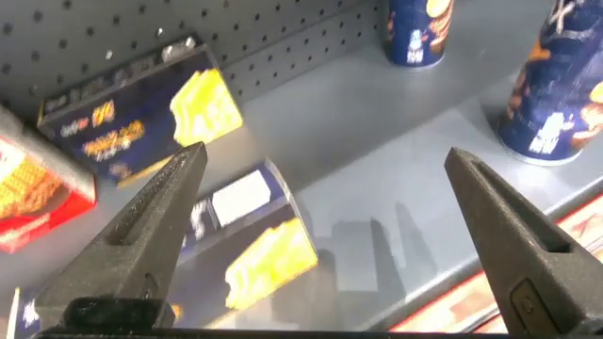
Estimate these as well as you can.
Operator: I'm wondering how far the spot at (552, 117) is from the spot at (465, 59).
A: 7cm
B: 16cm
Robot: B
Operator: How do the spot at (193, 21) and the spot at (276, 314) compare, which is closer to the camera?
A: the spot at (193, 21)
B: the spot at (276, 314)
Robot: B
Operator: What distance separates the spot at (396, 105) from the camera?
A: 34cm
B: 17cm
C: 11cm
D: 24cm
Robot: A
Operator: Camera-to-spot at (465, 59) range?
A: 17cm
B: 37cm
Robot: B
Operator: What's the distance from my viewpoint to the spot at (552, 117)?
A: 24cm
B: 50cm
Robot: A
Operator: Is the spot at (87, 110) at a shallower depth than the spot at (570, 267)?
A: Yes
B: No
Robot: B
